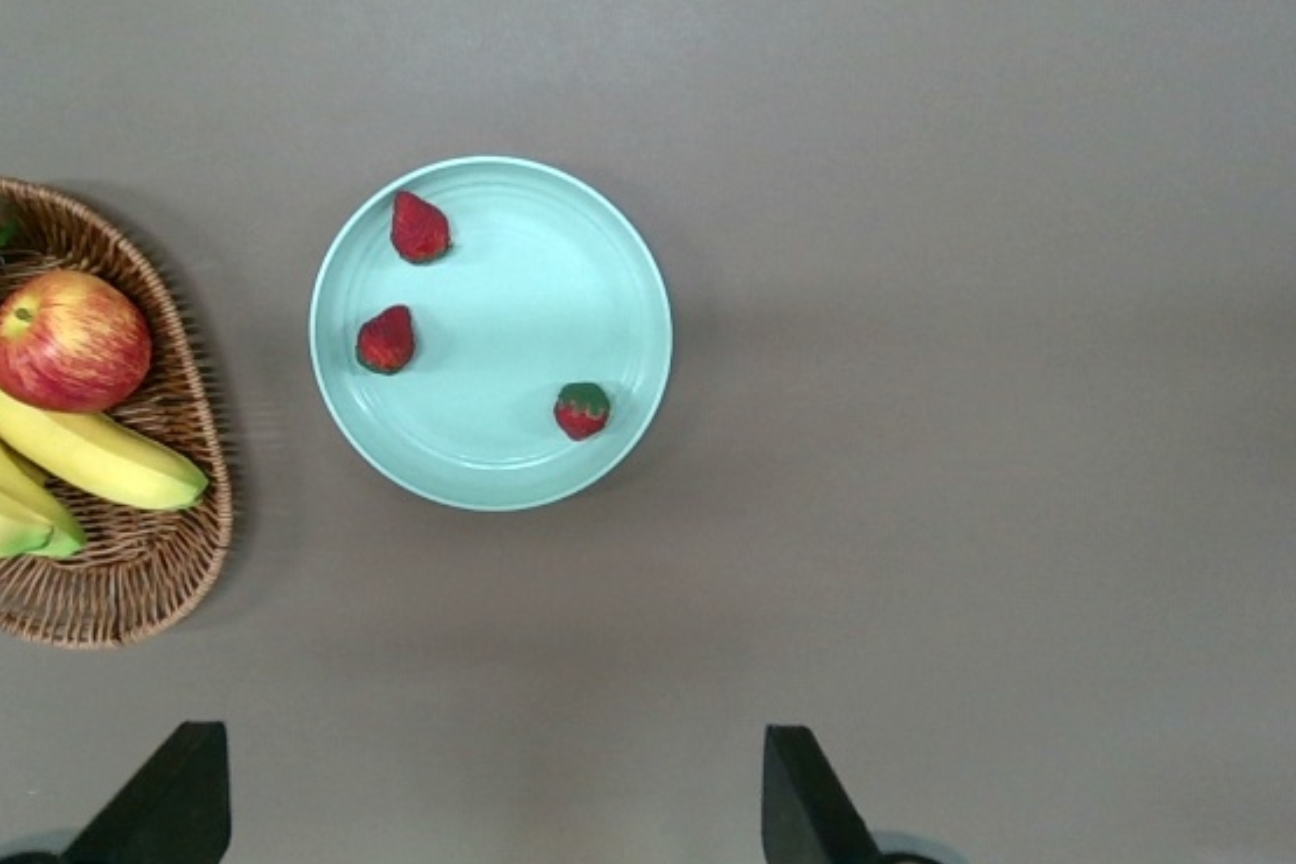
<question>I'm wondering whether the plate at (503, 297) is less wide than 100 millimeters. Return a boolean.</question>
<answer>false</answer>
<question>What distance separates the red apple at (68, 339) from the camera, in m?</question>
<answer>0.448 meters</answer>
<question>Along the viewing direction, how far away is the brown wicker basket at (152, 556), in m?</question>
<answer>0.546 meters</answer>
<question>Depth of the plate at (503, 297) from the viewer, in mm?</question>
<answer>507 millimeters</answer>
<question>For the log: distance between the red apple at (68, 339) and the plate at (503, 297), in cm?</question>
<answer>22.3 centimeters</answer>
